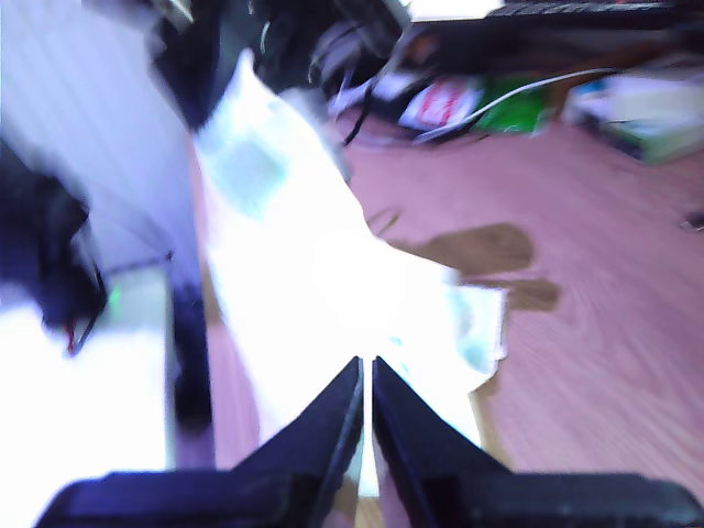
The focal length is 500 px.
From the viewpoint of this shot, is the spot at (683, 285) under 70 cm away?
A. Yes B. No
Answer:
A
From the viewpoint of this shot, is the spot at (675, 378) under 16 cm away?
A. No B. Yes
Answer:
A
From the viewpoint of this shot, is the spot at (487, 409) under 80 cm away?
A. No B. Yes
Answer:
B
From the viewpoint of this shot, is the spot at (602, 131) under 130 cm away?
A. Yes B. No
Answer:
A
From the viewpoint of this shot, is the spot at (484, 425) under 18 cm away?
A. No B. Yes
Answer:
A
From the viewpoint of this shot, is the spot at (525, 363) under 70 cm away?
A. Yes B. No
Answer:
A
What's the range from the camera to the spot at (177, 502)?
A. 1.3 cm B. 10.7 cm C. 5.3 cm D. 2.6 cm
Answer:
C
